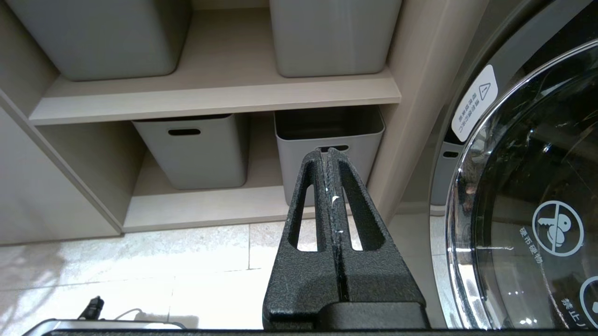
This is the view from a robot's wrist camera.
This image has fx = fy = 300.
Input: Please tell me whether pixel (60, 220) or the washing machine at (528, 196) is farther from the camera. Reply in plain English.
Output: Pixel (60, 220) lies farther out.
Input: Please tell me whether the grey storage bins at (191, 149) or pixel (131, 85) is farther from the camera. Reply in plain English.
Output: The grey storage bins at (191, 149) lies farther out.
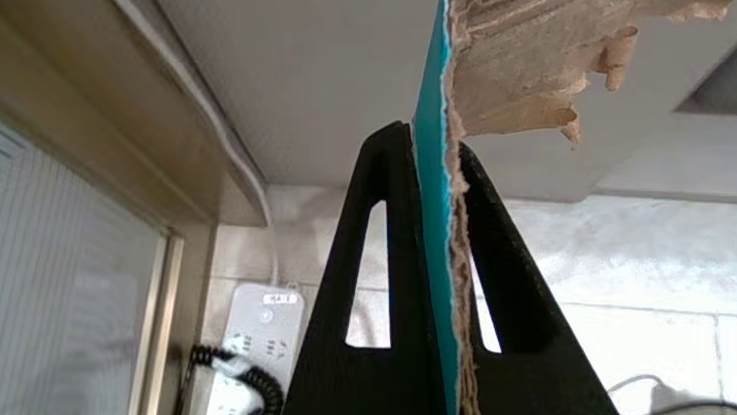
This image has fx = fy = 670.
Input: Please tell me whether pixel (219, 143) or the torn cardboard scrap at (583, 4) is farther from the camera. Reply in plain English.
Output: Pixel (219, 143) lies farther out.
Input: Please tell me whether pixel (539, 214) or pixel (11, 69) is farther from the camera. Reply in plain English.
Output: Pixel (539, 214) lies farther out.
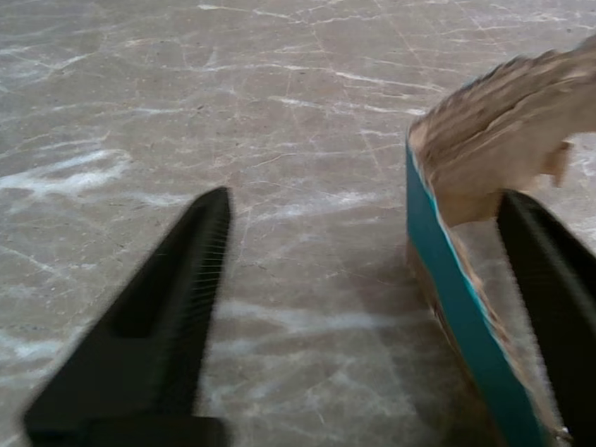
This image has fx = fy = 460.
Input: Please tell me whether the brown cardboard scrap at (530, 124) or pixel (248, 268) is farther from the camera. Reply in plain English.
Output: Pixel (248, 268) lies farther out.
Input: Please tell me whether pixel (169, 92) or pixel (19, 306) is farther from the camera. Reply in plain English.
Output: Pixel (169, 92) lies farther out.
